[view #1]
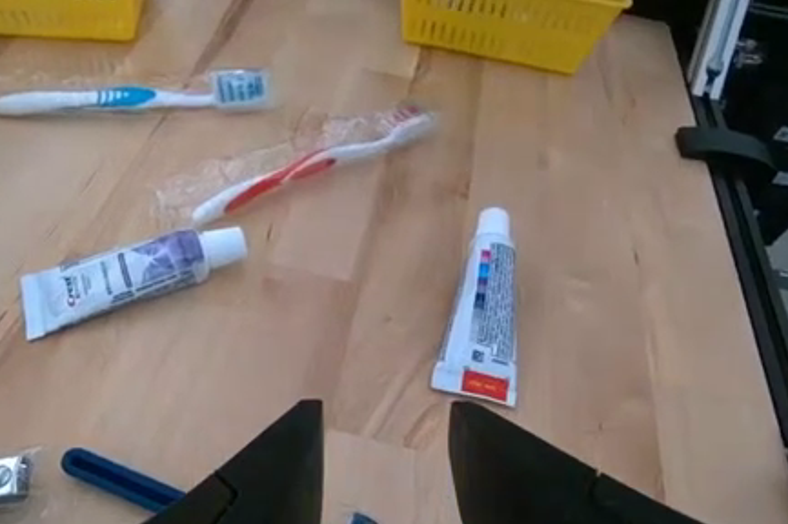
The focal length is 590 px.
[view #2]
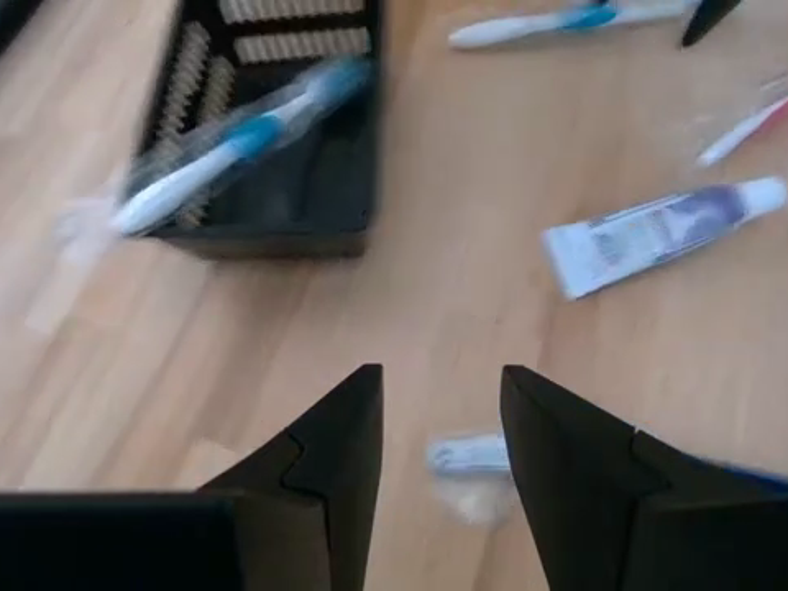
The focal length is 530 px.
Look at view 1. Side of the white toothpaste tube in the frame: left.
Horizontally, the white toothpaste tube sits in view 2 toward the right.
